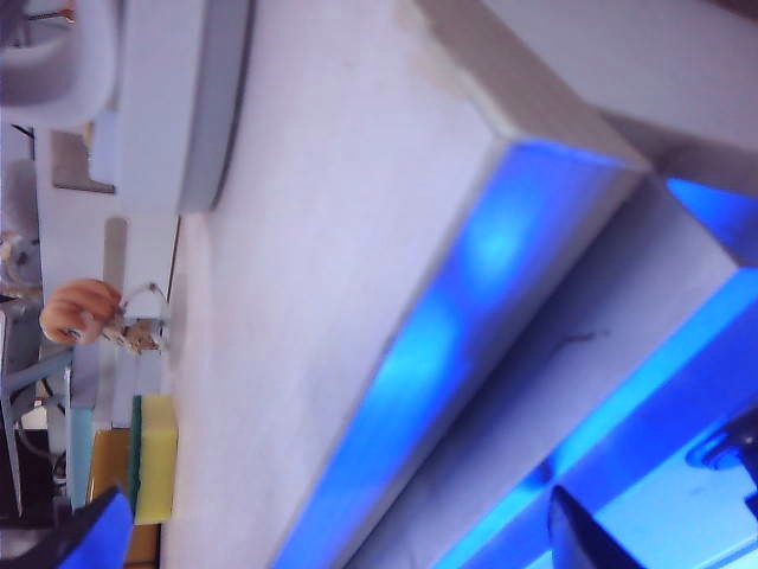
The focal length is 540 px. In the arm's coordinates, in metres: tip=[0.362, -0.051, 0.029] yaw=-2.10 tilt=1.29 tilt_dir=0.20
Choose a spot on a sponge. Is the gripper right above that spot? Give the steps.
Sponge: pixel (154, 441)
Spot straight below the gripper: (483, 488)
Error right in the picture ≈ -0.352 m
Error up in the picture ≈ -0.004 m
Picture right, in the arm's axes = (cos(yaw), sin(yaw)) = (cos(-2.10), sin(-2.10)) = (-0.505, -0.863)
Picture up, in the arm's axes = (-sin(yaw), cos(yaw)) = (0.863, -0.505)
Move = error right × picture right + error up × picture up = -0.352 × (-0.505, -0.863) + (-0.004) × (0.863, -0.505) = (0.174, 0.306) m
Goal = tip + move = (0.362, -0.051) + (0.174, 0.306) = (0.536, 0.255) m
Distance to move = √(0.174² + 0.306²) = 0.352 m
Lined up (within 0.02 m)? 0.352 ≥ 0.02, so no
